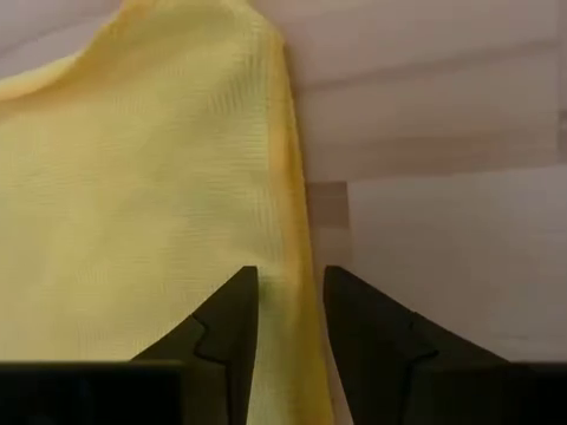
Please verify whether the lens is less than 3.2 inches from the point at x=307, y=45.
1) Yes 2) No
2

From the camera's point of view, is the point at x=476, y=44 more than 2 inches away?
1) No 2) Yes
2

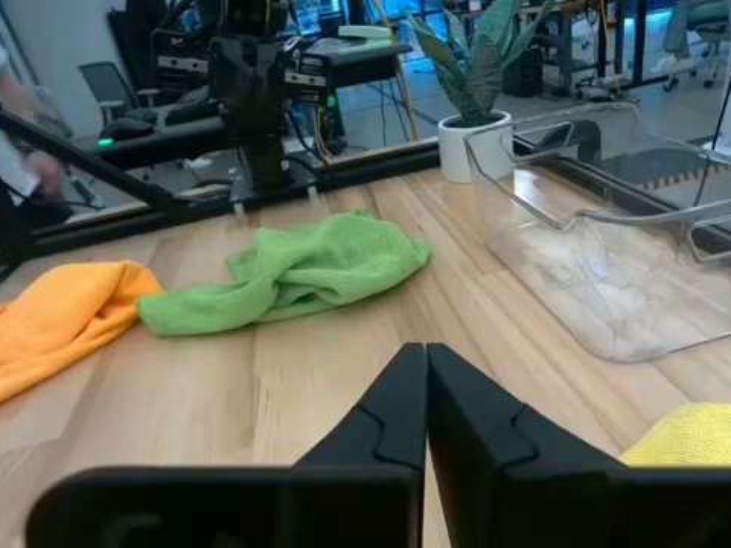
Please verify whether the lens is less than 10 inches from the point at x=588, y=152.
1) Yes 2) No
2

From the camera's point of view, is the point at x=509, y=338 more than 6.2 inches away?
1) Yes 2) No
1

